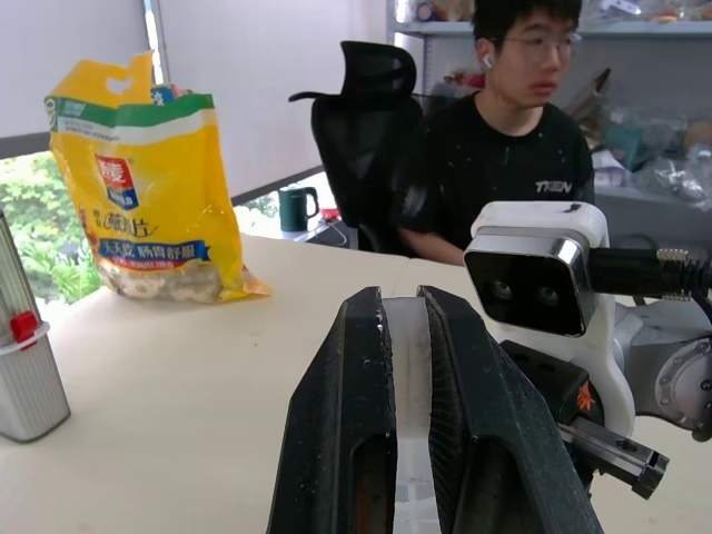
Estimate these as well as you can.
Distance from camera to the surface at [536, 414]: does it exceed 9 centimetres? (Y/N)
N
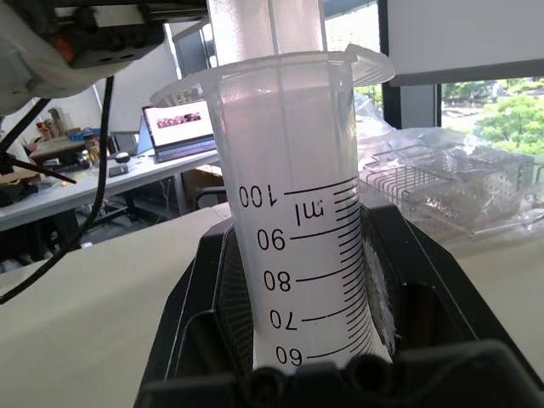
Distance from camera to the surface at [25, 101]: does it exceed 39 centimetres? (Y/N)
N
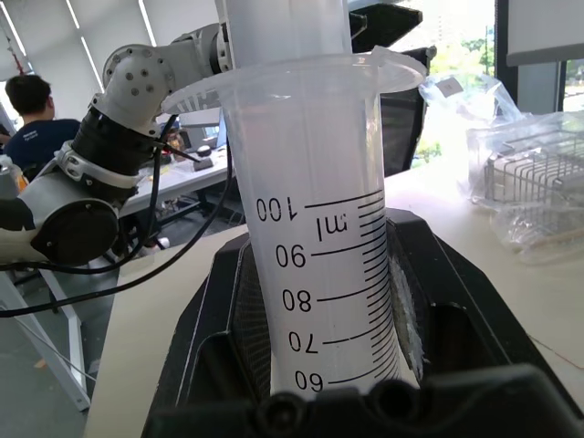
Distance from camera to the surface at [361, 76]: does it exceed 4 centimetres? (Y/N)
Y
